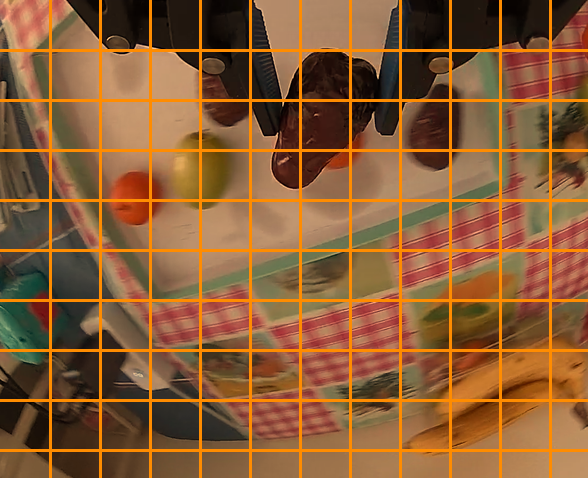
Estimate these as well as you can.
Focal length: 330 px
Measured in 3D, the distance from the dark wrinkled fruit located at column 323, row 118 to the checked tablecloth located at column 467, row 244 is 20.0 centimeters.
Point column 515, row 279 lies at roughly 25.7 centimeters from the camera.
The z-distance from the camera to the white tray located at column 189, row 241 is 25.6 centimeters.
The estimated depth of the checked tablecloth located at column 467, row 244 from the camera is 24.1 centimeters.
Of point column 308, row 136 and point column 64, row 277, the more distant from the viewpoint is point column 64, row 277.
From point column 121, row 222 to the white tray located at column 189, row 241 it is 6.1 centimeters.
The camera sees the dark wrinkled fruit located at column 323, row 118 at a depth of 9.8 centimeters.
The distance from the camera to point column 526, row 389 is 25.1 centimeters.
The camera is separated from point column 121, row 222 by 24.3 centimeters.
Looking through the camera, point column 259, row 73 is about 8.3 centimeters away.
